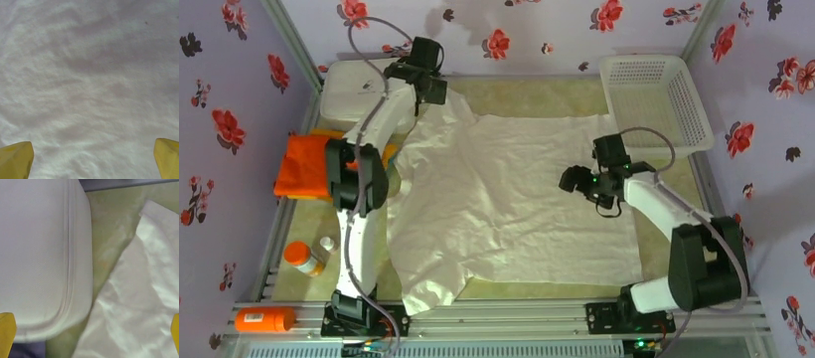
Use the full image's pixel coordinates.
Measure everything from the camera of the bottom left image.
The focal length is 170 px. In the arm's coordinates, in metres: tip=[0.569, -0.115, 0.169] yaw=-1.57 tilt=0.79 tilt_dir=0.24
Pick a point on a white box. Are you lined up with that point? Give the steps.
White box: pixel (18, 241)
Going straight down, the gripper lands at: (118, 306)
Gap right in the picture ≈ -0.100 m
Gap up in the picture ≈ 0.070 m
Picture right, in the arm's axes = (cos(yaw), sin(yaw)) = (cos(-1.57), sin(-1.57)) = (0.001, -1.000)
Picture up, in the arm's axes = (-sin(yaw), cos(yaw)) = (1.000, 0.001)
Move = gap right · picture right + gap up · picture up = -0.100 · (0.001, -1.000) + 0.070 · (1.000, 0.001) = (0.070, 0.100) m
New position = tip + move = (0.569, -0.115) + (0.070, 0.100) = (0.639, -0.015) m
Length of the move = √(0.070² + 0.100²) = 0.122 m
Lined up (within 0.02 m)? 0.122 ≥ 0.02, so no
